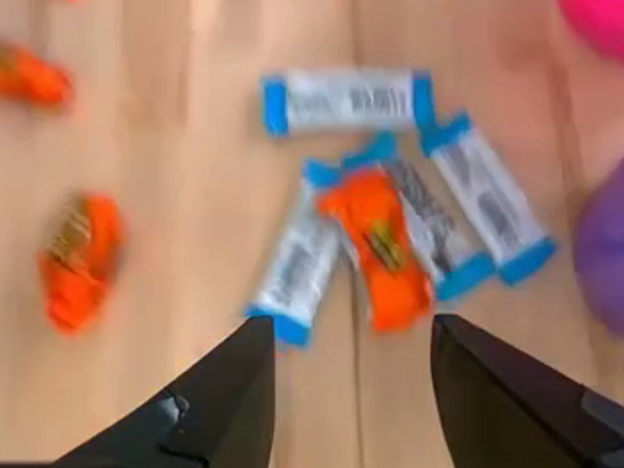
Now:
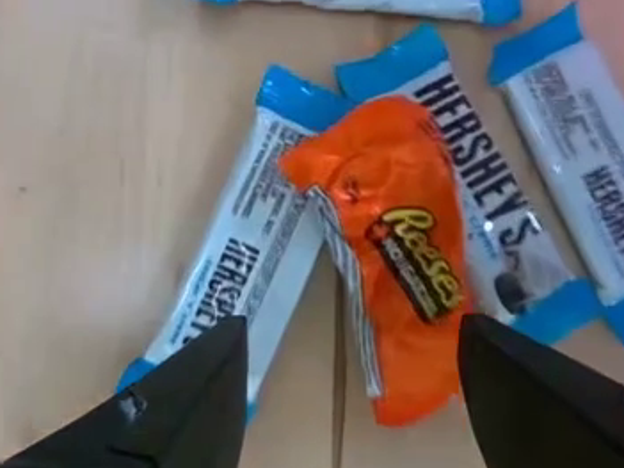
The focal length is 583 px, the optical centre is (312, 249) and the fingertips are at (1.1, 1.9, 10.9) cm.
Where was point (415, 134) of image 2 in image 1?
[381, 185]
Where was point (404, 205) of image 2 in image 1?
[378, 221]
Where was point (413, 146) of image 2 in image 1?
[380, 192]
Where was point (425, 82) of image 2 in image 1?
[387, 160]
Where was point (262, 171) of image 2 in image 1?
[306, 212]
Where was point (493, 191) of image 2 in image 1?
[429, 211]
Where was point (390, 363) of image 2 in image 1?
[377, 299]
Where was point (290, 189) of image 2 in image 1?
[320, 219]
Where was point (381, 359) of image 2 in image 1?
[372, 297]
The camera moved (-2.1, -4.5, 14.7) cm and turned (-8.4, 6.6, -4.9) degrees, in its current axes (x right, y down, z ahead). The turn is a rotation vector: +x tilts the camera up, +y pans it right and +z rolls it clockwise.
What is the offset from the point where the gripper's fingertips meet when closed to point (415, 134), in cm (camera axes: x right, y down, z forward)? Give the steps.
Match in image 1: (381, 185)
Lens distortion: small
With the camera's turn undone = (381, 185) rotated by (8.4, -6.6, 4.9) degrees = (323, 101)
Shift in x = 323 − 415 = -92 px
Pixels from centre = 323 − 312 = 11 px
Depth = (focal length × move right − pixels from centre × move ahead) ÷ shift = (583 × (-2.1) − 11 × 14.7) ÷ (-92) = (-1224.3 − 161.7) ÷ (-92) = -1386 ÷ (-92) = 15.1 cm
Right of the camera = (x − centre x) × depth ÷ focal length = (415 − 312) × 15.1 ÷ 583 = 2.7 cm
Down from the camera = (y − centre y) × depth ÷ focal length = (134 − 249) × 15.1 ÷ 583 = -3.0 cm
From the fingertips = (right, down, depth) − fingertips = (2.7, -3.0, 15.1) − (1.1, 1.9, 10.9) = (1.6, -4.9, 4.2) cm
Is that point where the fingertips would close? no
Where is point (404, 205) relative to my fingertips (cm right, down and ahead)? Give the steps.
Match in image 1: (378, 221)
Lens distortion: small
With the camera's turn undone = (378, 221) rotated by (8.4, -6.6, 4.9) degrees = (317, 138)
Shift in x = 317 − 404 = -87 px
Pixels from centre = 317 − 312 = 5 px
Depth = (focal length × move right − pixels from centre × move ahead) ÷ shift = (583 × (-2.1) − 5 × 14.7) ÷ (-87) = (-1224.3 − 73.5) ÷ (-87) = -1297.8 ÷ (-87) = 14.9 cm
Right of the camera = (x − centre x) × depth ÷ focal length = (404 − 312) × 14.9 ÷ 583 = 2.4 cm
Down from the camera = (y − centre y) × depth ÷ focal length = (205 − 249) × 14.9 ÷ 583 = -1.1 cm
From the fingertips = (right, down, depth) − fingertips = (2.4, -1.1, 14.9) − (1.1, 1.9, 10.9) = (1.3, -3.0, 4.0) cm
Is that point where the fingertips would close? no
